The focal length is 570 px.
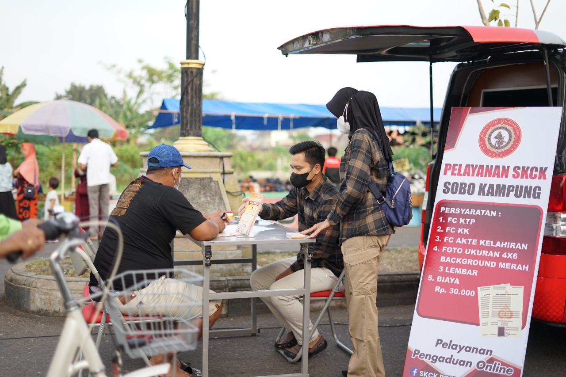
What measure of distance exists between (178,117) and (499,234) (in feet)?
37.0

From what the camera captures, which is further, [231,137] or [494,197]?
[231,137]

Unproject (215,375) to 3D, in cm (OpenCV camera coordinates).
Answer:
(-47, 130, 399)

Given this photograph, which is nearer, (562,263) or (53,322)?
(562,263)

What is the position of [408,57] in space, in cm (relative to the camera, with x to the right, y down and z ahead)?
(107, -112, 490)

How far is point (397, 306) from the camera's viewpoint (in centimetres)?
573

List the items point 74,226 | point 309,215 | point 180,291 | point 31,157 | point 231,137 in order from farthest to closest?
point 231,137, point 31,157, point 309,215, point 180,291, point 74,226

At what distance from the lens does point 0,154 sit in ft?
29.5

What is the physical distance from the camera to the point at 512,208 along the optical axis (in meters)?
3.63

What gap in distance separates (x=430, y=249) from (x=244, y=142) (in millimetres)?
48357

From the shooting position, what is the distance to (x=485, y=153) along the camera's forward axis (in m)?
3.82

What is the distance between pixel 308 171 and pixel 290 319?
109cm

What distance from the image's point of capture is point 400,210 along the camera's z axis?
3705 millimetres

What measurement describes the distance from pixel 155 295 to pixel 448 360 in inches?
72.8

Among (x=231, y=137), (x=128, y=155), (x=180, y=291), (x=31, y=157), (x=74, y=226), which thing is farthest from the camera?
(x=231, y=137)

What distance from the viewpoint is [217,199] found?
6410mm

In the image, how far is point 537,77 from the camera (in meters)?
4.39

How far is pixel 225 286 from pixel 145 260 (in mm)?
1912

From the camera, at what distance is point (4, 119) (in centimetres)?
1163

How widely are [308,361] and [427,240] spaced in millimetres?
1272

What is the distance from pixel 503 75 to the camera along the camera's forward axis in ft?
15.0

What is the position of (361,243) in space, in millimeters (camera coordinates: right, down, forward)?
(501, 355, 3689)

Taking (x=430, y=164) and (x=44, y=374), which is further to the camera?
(x=430, y=164)
